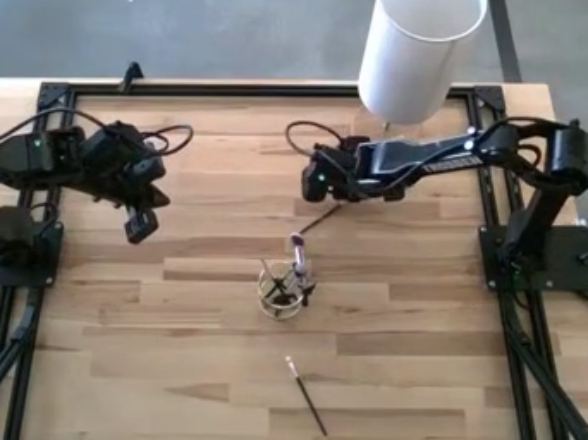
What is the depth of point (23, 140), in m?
0.74
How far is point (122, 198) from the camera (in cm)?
85.4
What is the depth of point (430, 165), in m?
0.79
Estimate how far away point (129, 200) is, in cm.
86.4
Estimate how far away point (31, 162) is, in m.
0.72
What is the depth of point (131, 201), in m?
0.86
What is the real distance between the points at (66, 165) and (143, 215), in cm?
13.4
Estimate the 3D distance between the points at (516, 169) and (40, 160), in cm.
62.7
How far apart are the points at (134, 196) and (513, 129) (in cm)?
55.6
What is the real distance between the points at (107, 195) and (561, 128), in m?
0.64
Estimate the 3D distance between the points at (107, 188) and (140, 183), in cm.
4.9
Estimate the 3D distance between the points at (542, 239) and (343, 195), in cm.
33.5
